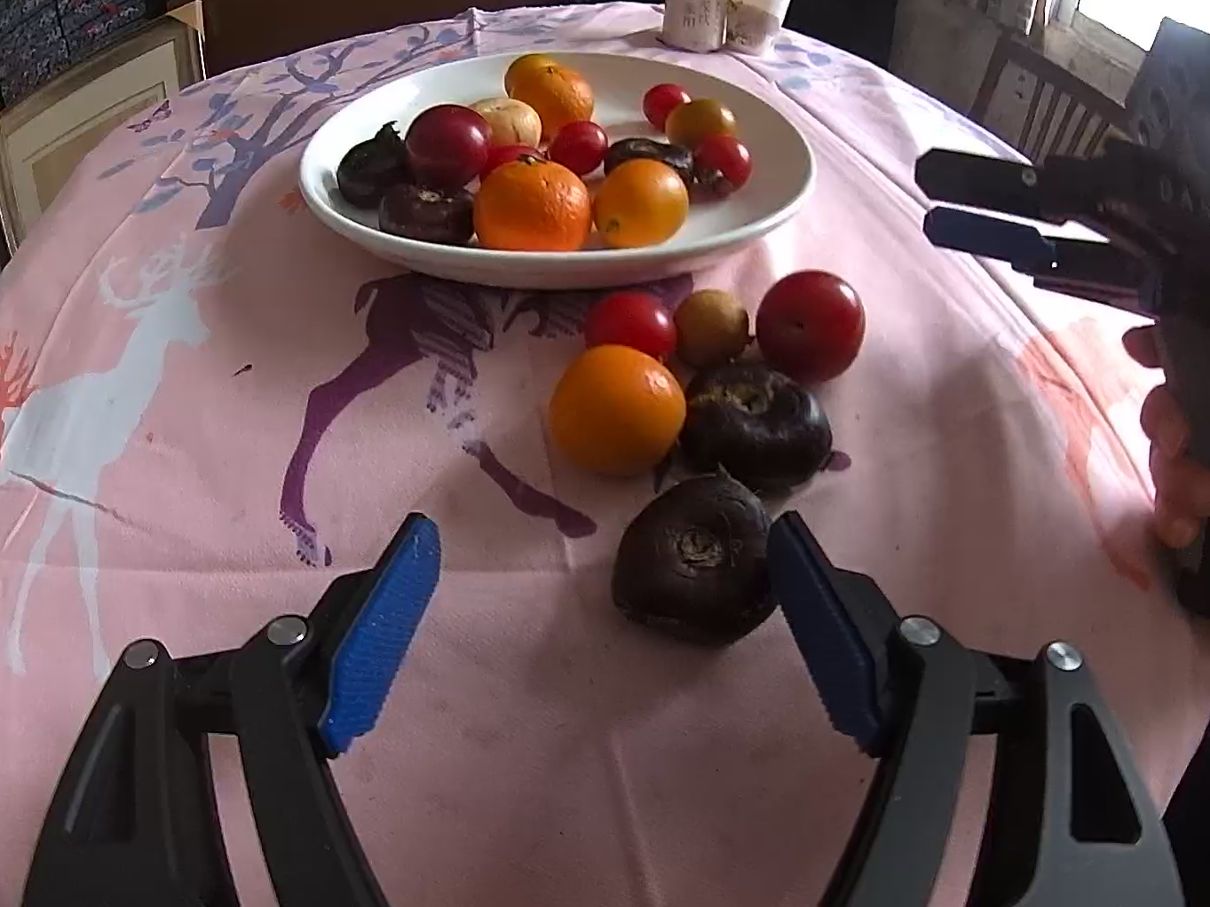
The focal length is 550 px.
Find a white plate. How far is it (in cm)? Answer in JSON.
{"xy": [779, 182], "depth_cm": 24.2}
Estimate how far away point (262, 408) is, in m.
0.166
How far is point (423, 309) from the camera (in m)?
0.200
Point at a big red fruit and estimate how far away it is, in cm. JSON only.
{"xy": [810, 314], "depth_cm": 16.7}
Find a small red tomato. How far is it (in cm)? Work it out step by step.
Position in the image: (627, 318)
Edge pixels: (587, 314), (676, 330)
Span in pixels = √((676 - 587)² + (330 - 314)²) = 90 px
True span ≈ 2.9 cm
Depth = focal length · true span / span in pixels = 550 · 2.9 / 90 = 17.7 cm
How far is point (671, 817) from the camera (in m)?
0.094
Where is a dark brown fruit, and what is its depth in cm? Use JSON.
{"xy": [691, 562], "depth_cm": 11.8}
